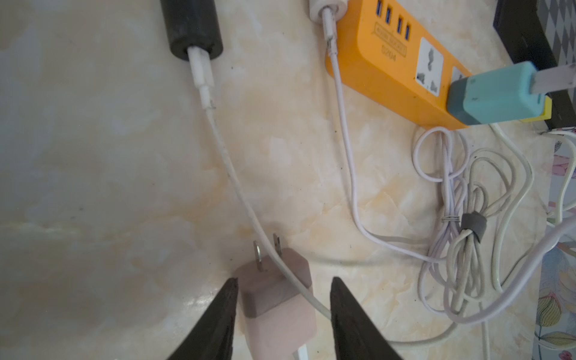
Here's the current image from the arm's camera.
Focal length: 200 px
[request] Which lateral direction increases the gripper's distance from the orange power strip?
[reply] Left.
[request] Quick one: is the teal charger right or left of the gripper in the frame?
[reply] Right.
